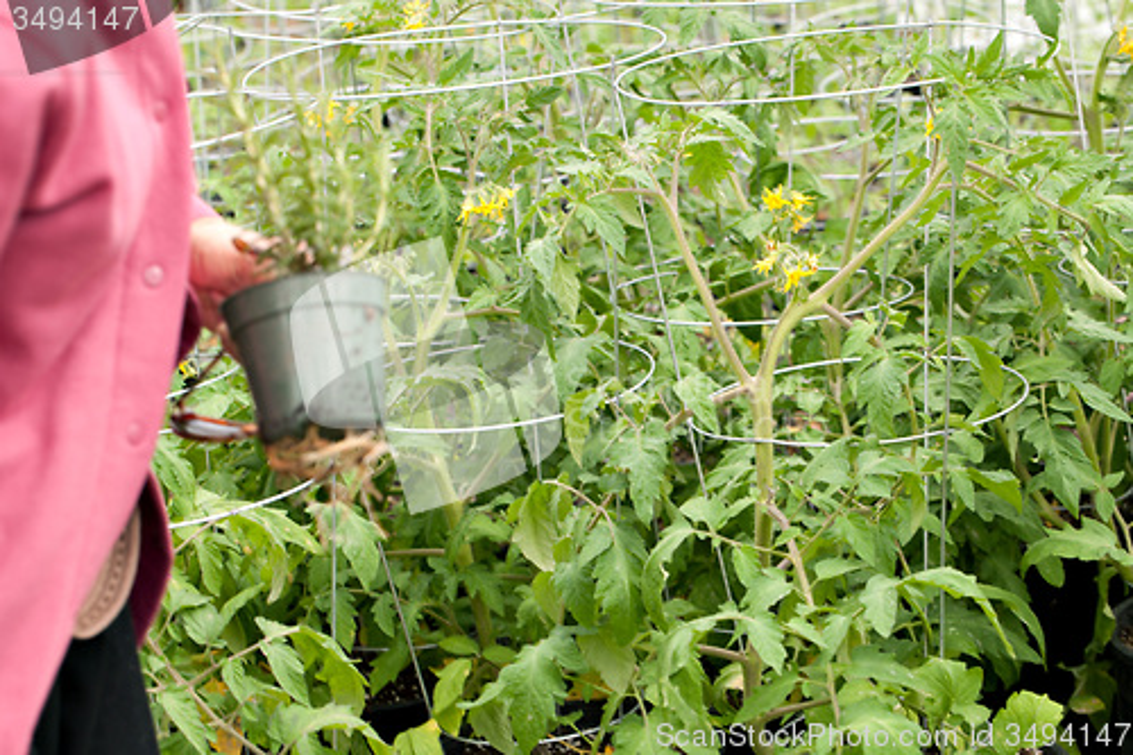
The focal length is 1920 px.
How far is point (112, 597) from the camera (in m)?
1.303
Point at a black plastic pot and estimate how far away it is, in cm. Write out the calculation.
Location: (311, 350)
Edges: (304, 275), (322, 427)
Size in the image = √((322 - 304)² + (427 - 275)²) = 153 px
Actual size ≈ 10.0 cm
Distance from the camera = focal length · actual size / size in the image = 1920 · 10.0 / 153 = 125.5 cm
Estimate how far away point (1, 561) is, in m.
1.153
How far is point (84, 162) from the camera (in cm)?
112.3
